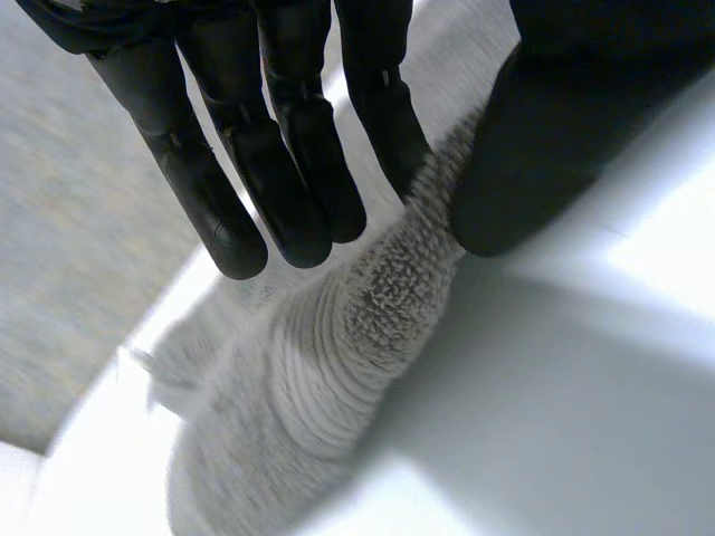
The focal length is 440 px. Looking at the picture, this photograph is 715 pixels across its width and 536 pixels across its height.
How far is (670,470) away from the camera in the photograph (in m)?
0.101

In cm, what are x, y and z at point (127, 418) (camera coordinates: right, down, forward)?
(-21.2, 13.4, 39.9)

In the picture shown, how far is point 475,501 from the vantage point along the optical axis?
0.414 ft

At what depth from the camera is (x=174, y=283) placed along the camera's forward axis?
57.3cm

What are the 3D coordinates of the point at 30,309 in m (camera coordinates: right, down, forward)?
(-0.386, 0.045, 0.512)

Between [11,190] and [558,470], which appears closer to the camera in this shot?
[558,470]

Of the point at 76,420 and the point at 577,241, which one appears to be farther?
the point at 76,420

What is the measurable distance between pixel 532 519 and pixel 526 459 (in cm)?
1.5

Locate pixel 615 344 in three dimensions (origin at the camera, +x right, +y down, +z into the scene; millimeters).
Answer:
(74, 21, 126)

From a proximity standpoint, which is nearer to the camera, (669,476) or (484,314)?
(669,476)

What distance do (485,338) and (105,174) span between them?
1.717 ft

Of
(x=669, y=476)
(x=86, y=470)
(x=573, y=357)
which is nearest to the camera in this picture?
(x=669, y=476)

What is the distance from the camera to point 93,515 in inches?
12.83

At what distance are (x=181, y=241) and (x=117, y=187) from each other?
0.099m

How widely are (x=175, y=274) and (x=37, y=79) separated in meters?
0.261

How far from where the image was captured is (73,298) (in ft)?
1.739

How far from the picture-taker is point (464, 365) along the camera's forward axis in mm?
157

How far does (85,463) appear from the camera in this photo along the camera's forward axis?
1.336 feet

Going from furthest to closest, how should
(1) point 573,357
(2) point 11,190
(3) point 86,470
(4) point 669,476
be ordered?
(2) point 11,190
(3) point 86,470
(1) point 573,357
(4) point 669,476

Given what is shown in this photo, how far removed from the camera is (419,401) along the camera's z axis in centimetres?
16.0

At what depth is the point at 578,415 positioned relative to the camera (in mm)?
122

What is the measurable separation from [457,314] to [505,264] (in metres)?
0.027

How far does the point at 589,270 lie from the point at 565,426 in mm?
53
